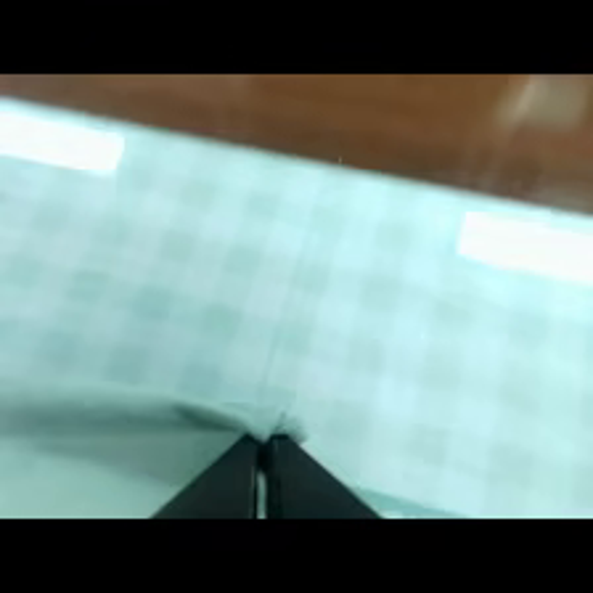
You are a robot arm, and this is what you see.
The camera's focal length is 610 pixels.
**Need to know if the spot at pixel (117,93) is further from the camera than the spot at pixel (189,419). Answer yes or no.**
yes

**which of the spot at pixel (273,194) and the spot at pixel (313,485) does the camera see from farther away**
Seen from the camera, of the spot at pixel (273,194) and the spot at pixel (313,485) the further one is the spot at pixel (273,194).

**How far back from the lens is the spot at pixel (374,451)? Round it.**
The photo places the spot at pixel (374,451) at a depth of 23 inches.

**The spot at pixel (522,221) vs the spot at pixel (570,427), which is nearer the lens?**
Between the spot at pixel (522,221) and the spot at pixel (570,427), the lens is nearest to the spot at pixel (570,427).

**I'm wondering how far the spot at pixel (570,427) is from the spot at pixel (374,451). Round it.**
Measured point to point, the spot at pixel (374,451) and the spot at pixel (570,427) are 8 inches apart.

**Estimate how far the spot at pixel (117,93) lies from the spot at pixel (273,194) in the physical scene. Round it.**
The distance from the spot at pixel (273,194) to the spot at pixel (117,93) is 9 inches.

